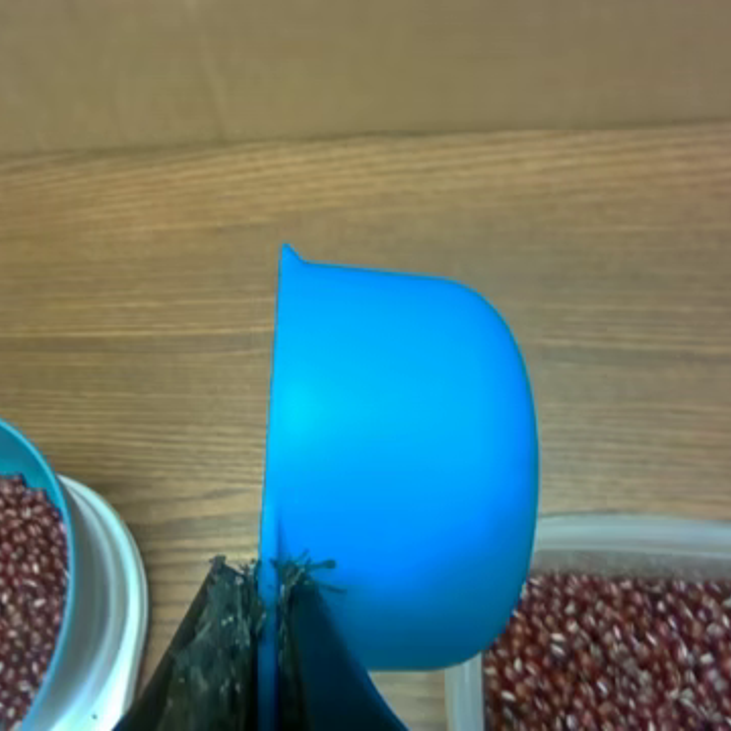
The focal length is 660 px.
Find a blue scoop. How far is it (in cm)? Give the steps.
Position in the image: (401, 453)
Edges: (266, 454), (537, 473)
Size in pixels = √((537 - 266)² + (473 - 454)²) = 272 px
True size ≈ 4.2 cm
Distance = focal length × true size / size in pixels = 660 × 4.2 / 272 = 10.2 cm
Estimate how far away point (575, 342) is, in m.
0.36
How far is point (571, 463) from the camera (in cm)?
33.3
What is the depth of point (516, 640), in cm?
26.8
